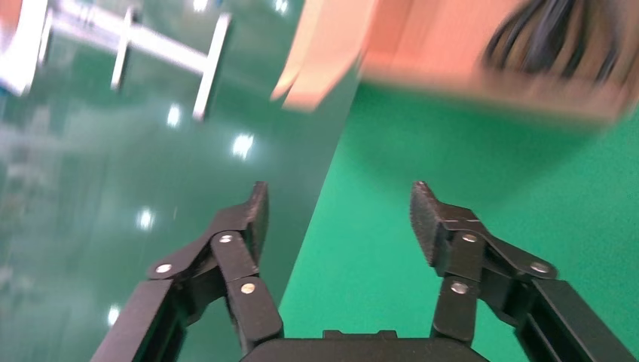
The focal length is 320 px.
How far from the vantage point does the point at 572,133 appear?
20.4cm

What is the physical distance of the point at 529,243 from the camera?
0.208m

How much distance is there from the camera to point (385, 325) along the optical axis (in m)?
0.258

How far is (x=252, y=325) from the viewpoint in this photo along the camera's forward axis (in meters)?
0.077

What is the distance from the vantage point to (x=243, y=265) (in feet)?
0.321

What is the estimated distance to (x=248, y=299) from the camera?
0.084m

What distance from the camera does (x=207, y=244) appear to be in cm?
11.4

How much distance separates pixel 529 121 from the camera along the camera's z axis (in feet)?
0.712
